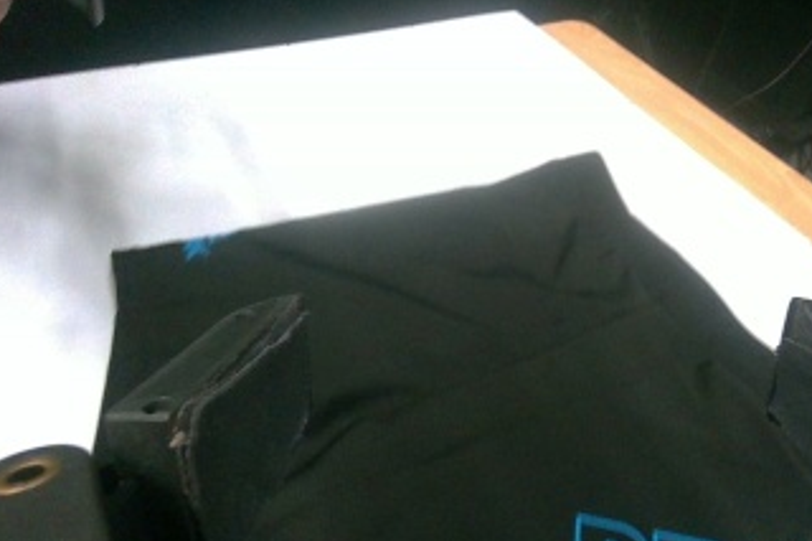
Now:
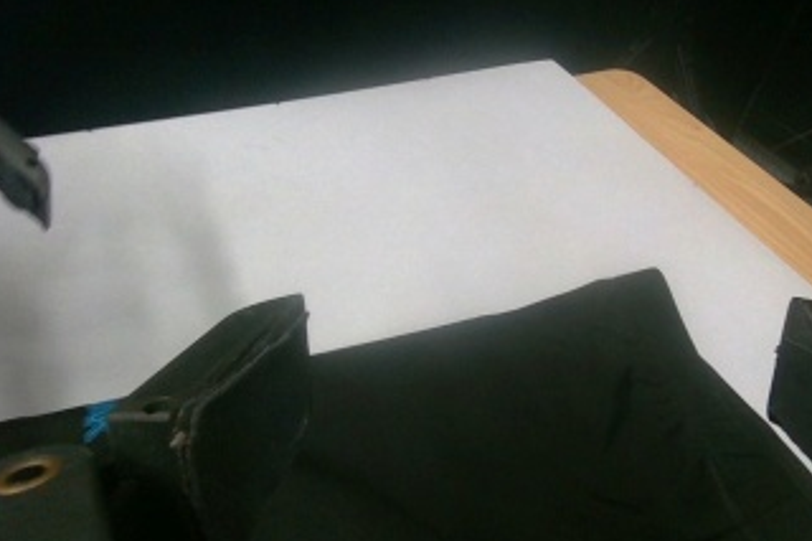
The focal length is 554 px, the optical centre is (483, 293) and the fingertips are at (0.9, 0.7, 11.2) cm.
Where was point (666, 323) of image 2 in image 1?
[605, 193]
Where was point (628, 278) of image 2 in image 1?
[574, 159]
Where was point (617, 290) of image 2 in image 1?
[566, 169]
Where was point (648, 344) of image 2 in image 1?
[591, 205]
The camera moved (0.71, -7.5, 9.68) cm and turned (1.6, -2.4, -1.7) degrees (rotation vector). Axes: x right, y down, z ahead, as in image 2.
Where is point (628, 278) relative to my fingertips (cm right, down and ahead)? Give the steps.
Same point in image 1: (574, 159)
Lens distortion: small
Without the rotation = (574, 159) rotated by (-1.6, 2.4, 1.7) degrees = (601, 177)
Disparity in y = 177 - 278 = -101 px
Pixels from centre = 177 - 293 = -116 px
Depth = (focal length · move down - pixels from centre · move ahead) / disparity = (554 · (-7.5) - (-116) · 9.68) / (-101) = (-4155 - (-1122.88)) / (-101) = -3032.12 / (-101) = 30.0 cm
Right of the camera = (x - centre x) · depth / focal length = (628 - 483) · 30.0 / 554 = 7.9 cm
Down from the camera = (y - centre y) · depth / focal length = (278 - 293) · 30.0 / 554 = -0.8 cm
Offset = (right, down, depth) - fingertips = (7.9, -0.8, 30.0) - (0.9, 0.7, 11.2) = (7.0, -1.5, 18.8) cm
Between the fingers? no
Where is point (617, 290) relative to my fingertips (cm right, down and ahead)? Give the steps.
Same point in image 1: (566, 169)
Lens distortion: small
Without the rotation = (566, 169) rotated by (-1.6, 2.4, 1.7) degrees = (593, 187)
Disparity in y = 187 - 290 = -103 px
Pixels from centre = 187 - 293 = -106 px
Depth = (focal length · move down - pixels from centre · move ahead) / disparity = (554 · (-7.5) - (-106) · 9.68) / (-103) = (-4155 - (-1026.08)) / (-103) = -3128.92 / (-103) = 30.4 cm
Right of the camera = (x - centre x) · depth / focal length = (617 - 483) · 30.4 / 554 = 7.4 cm
Down from the camera = (y - centre y) · depth / focal length = (290 - 293) · 30.4 / 554 = -0.2 cm
Offset = (right, down, depth) - fingertips = (7.4, -0.2, 30.4) - (0.9, 0.7, 11.2) = (6.5, -0.9, 19.2) cm
Between the fingers? no
